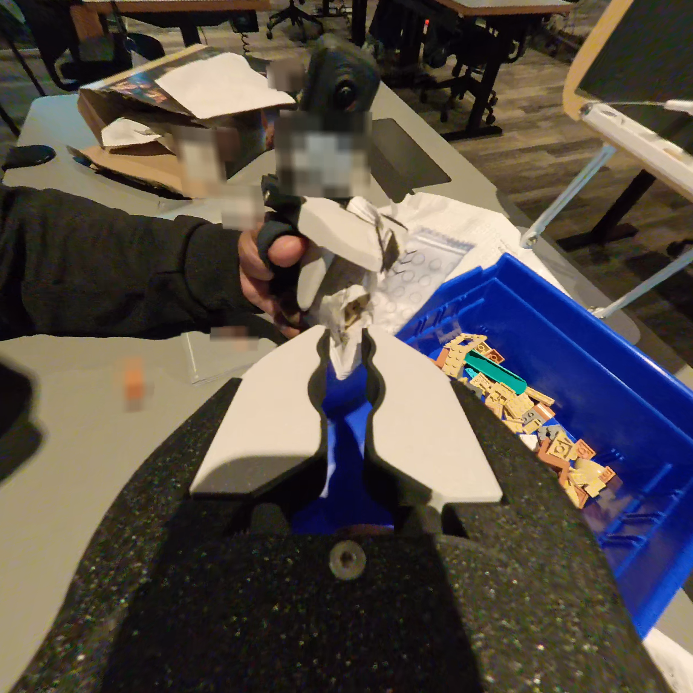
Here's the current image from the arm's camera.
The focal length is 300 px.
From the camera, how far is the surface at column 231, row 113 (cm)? Depth: 46.2cm.
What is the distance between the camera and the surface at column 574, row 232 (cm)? About 176.0cm.
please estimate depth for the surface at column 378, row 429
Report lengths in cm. 7.8cm, roughly.
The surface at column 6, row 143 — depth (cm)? 203.8cm.
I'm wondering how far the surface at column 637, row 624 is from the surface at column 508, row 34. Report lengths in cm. Somewhere around 295.6cm.
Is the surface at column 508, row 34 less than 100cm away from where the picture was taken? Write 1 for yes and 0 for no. 0
